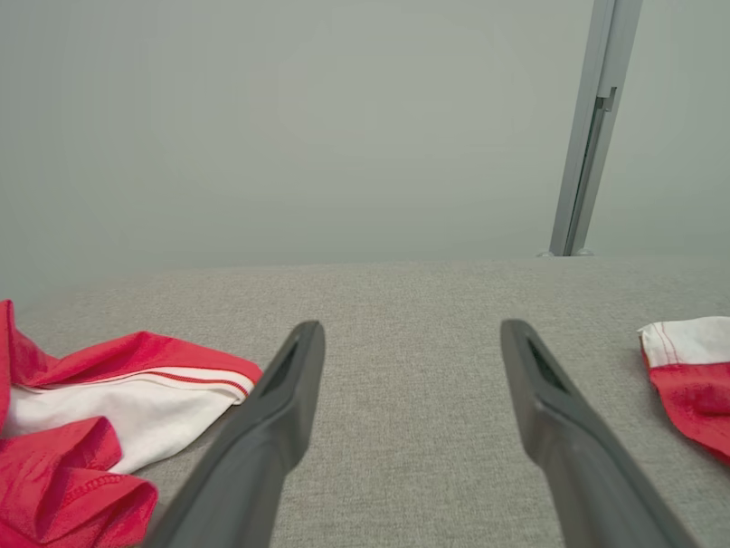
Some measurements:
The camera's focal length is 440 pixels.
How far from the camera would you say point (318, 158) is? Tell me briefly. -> Seen from the camera, point (318, 158) lies at a depth of 68.3 centimetres.
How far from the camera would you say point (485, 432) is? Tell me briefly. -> Seen from the camera, point (485, 432) lies at a depth of 22.8 centimetres.
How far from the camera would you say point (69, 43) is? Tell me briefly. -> Seen from the camera, point (69, 43) lies at a depth of 62.4 centimetres.
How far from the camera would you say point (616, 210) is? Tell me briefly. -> Seen from the camera, point (616, 210) lies at a depth of 71.3 centimetres.
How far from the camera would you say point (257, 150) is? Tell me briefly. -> Seen from the camera, point (257, 150) lies at a depth of 68.1 centimetres.
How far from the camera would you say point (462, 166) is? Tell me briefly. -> Seen from the camera, point (462, 166) lies at a depth of 68.2 centimetres.
